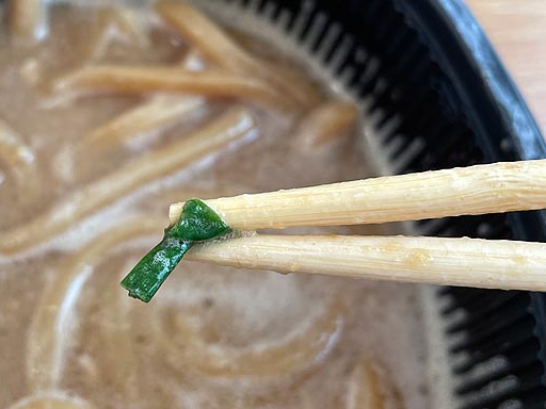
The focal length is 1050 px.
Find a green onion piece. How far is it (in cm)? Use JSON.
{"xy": [174, 248], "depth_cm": 18.6}
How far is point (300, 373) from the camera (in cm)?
21.9
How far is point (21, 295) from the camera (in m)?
0.22
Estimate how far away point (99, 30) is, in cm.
25.0
